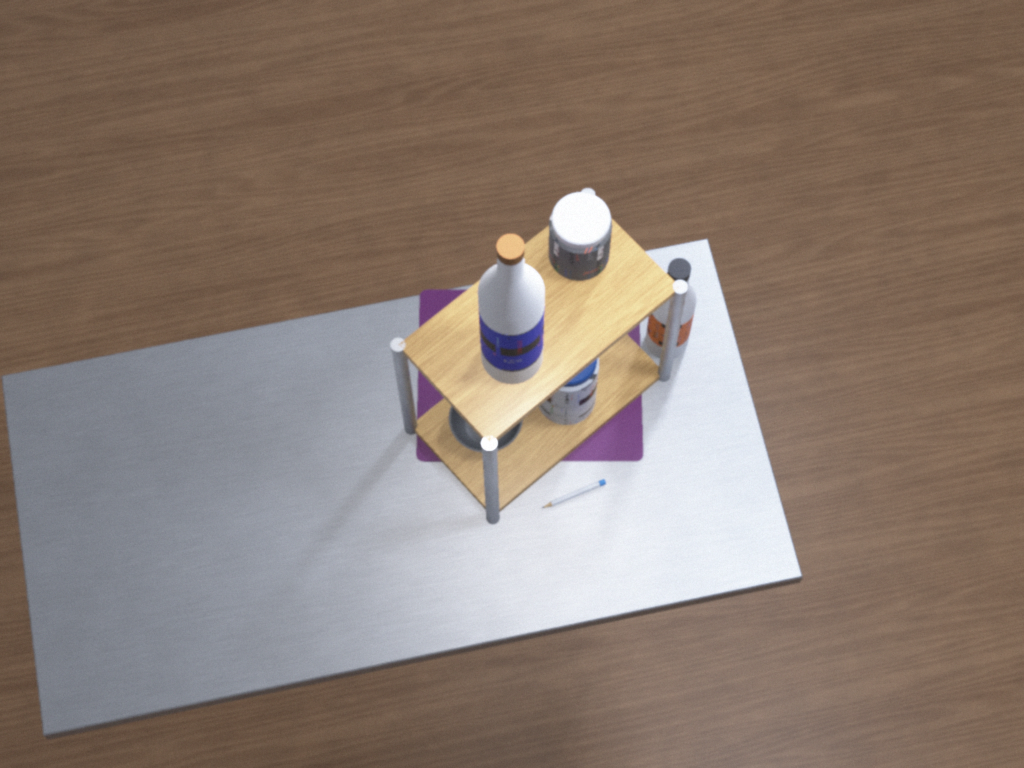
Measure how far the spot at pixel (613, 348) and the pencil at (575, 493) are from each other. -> Approximately 0.22 m.
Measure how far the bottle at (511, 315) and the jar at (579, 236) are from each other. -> Approximately 0.19 m.
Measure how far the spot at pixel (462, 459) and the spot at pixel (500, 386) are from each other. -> Approximately 0.28 m.
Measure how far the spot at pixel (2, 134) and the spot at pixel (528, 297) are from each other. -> Approximately 2.01 m.
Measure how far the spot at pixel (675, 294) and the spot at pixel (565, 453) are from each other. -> Approximately 0.32 m.
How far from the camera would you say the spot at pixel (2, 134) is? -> Approximately 3.74 m.
